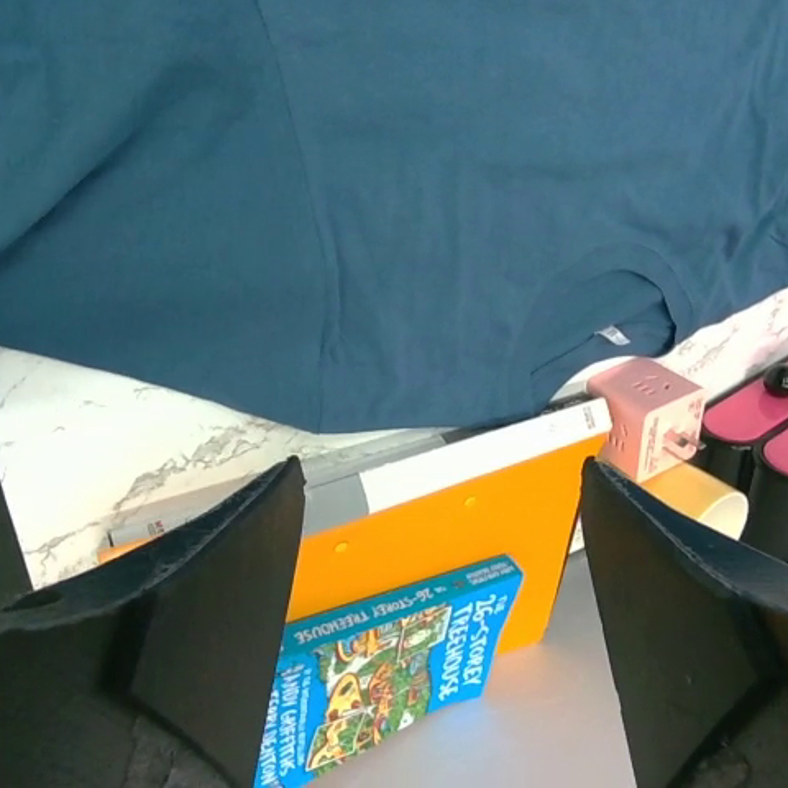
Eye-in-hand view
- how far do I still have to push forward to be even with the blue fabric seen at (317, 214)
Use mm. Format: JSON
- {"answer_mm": 175}
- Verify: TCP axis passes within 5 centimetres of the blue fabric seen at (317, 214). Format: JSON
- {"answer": false}
